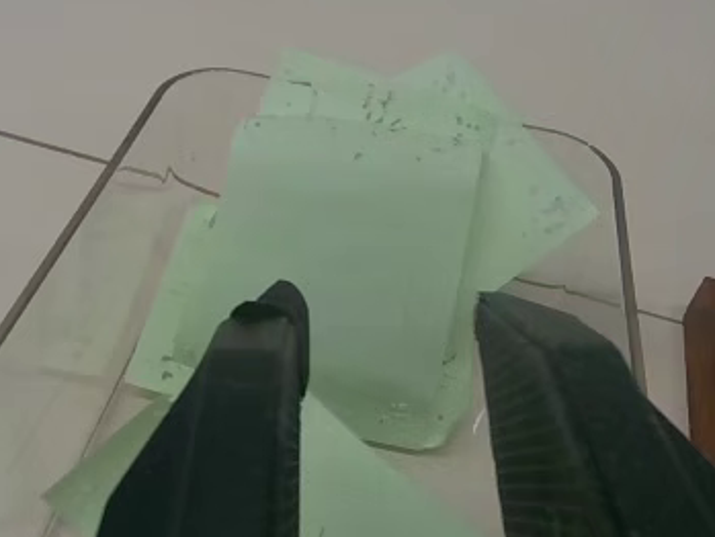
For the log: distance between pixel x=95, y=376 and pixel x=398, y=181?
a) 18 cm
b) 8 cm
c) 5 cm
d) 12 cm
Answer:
b) 8 cm
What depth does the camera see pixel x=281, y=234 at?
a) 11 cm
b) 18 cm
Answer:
b) 18 cm
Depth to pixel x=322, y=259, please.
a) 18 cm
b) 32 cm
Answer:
a) 18 cm
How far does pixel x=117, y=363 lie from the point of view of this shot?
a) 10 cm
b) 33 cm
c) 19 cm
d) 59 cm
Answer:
c) 19 cm
